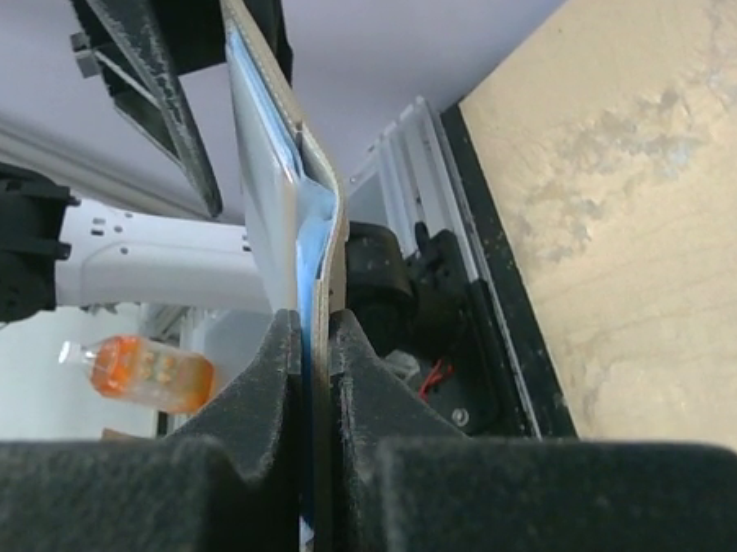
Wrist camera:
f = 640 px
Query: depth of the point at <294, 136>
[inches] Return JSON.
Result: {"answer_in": 6.3}
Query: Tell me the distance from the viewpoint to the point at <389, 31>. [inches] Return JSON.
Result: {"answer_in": 26.2}
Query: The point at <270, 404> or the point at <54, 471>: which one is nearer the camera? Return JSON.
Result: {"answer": "point at <54, 471>"}
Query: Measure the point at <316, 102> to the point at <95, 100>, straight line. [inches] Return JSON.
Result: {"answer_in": 9.6}
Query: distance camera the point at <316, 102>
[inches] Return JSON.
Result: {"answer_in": 28.7}
